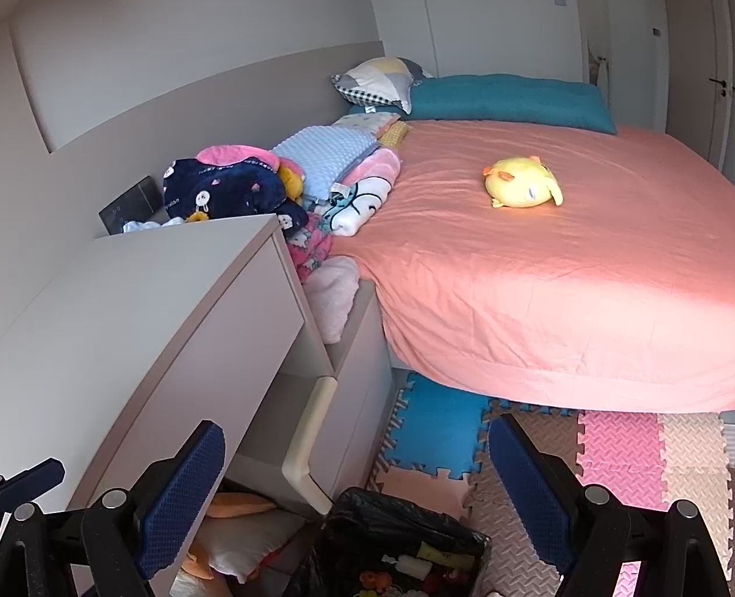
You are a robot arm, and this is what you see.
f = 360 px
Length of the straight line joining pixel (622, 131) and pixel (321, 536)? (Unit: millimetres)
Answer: 2148 millimeters
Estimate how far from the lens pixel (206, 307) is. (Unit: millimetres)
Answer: 332 millimeters
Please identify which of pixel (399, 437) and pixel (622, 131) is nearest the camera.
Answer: pixel (399, 437)
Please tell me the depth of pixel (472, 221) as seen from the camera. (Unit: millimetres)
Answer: 868 millimeters
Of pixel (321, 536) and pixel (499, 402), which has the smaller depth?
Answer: pixel (321, 536)
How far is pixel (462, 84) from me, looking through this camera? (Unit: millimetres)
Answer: 1584 millimeters
